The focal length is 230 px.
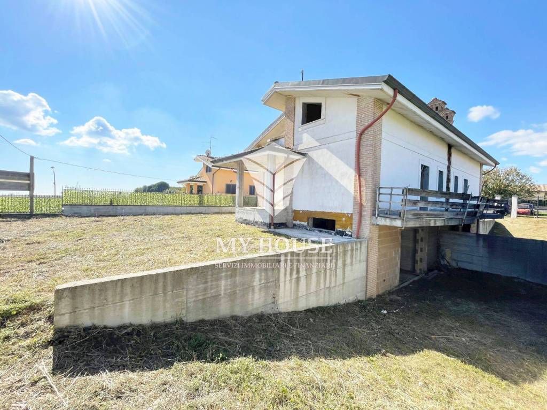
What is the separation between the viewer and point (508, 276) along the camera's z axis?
32.8ft

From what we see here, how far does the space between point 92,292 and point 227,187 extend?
19954mm

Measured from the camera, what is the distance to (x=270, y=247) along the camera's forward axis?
6.03m

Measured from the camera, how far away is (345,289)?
6.72 m

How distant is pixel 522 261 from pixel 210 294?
12.9 metres

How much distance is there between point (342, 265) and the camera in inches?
255

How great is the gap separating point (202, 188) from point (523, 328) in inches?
933

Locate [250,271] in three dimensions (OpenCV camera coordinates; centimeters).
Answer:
(-46, 134, 467)

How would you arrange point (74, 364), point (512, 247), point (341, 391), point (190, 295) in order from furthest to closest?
point (512, 247), point (190, 295), point (341, 391), point (74, 364)

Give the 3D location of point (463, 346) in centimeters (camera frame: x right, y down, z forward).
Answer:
(442, 328, 543)

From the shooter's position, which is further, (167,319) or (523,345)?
(523,345)

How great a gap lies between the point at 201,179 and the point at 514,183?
120 feet

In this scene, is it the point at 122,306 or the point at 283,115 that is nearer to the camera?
the point at 122,306

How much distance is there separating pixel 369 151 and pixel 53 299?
304 inches

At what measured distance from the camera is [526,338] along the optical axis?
6113 millimetres

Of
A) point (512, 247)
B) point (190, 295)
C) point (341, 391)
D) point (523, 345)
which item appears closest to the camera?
point (341, 391)

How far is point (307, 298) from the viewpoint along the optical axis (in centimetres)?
576

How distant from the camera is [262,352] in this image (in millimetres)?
3746

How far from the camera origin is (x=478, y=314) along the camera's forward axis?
24.2 ft

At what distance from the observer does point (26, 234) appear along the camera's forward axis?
6.77 m

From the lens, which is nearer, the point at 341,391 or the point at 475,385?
the point at 341,391

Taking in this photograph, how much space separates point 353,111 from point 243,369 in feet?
24.6

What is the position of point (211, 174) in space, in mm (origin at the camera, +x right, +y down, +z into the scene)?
(-5892, -2933, 22328)
